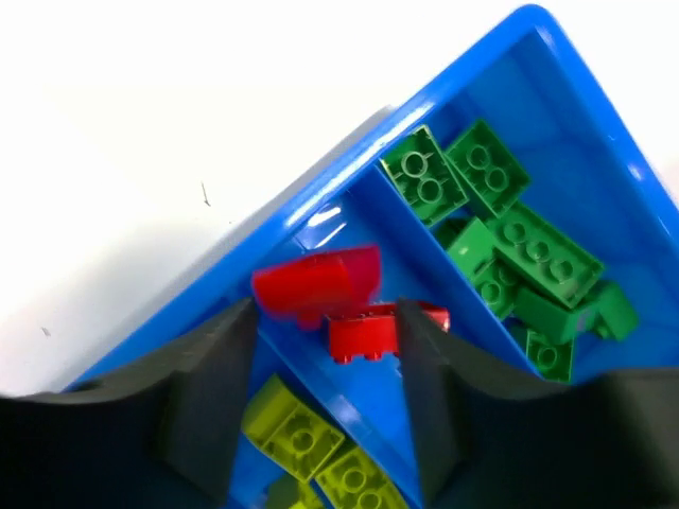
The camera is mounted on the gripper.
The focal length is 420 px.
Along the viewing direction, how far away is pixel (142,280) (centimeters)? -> 21.4 centimeters
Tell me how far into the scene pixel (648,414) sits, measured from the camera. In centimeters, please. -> 3.2 centimeters
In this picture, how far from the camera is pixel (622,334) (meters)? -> 0.238 meters
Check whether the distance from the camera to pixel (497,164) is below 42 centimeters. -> yes
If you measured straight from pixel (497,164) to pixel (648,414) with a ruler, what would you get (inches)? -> 8.4 inches
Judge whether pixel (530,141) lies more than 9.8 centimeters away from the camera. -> yes
